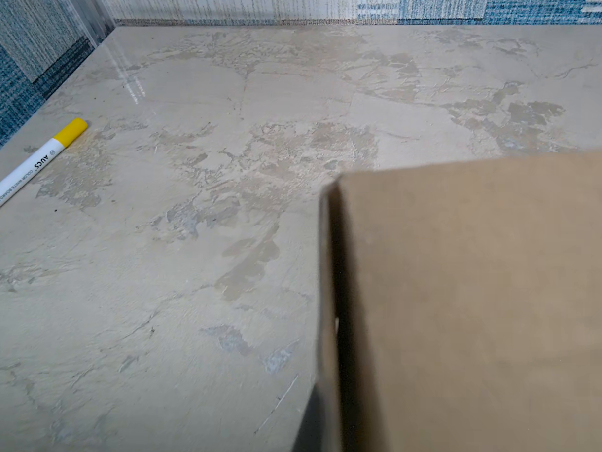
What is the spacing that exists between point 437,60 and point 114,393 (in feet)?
1.530

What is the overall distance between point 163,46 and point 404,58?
0.353 metres

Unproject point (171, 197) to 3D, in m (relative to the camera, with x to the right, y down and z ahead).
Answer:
(-0.124, -0.027, 0.338)

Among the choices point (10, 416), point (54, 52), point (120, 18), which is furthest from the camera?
point (120, 18)

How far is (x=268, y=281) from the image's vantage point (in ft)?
0.899

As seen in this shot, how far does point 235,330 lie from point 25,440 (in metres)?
0.139

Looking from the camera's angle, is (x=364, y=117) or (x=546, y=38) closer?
(x=364, y=117)

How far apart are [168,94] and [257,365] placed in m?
0.346

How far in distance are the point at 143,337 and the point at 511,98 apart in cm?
43.1

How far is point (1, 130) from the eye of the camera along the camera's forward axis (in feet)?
1.570

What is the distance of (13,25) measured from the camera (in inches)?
18.92

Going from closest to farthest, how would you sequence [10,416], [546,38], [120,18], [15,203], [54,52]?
[10,416] < [15,203] < [546,38] < [54,52] < [120,18]

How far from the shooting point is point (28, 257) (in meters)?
0.320

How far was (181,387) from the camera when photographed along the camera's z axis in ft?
0.789

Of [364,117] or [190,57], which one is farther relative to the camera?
[190,57]

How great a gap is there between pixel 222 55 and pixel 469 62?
340mm

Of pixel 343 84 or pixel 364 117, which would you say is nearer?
pixel 364 117

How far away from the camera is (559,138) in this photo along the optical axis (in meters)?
0.314

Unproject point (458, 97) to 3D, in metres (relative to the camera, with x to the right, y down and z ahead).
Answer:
(0.188, -0.143, 0.369)

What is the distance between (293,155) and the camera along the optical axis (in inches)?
13.72

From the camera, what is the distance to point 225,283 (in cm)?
27.9

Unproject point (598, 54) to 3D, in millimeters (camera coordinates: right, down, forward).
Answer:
(388, -209, 381)

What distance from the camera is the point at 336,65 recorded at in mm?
433
